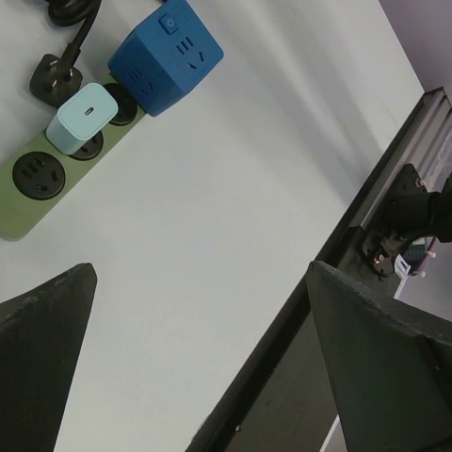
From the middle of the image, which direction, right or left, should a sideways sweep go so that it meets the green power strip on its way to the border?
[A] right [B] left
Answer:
[B]
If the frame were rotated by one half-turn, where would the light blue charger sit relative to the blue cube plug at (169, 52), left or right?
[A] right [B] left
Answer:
[A]
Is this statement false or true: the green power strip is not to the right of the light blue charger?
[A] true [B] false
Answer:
[A]
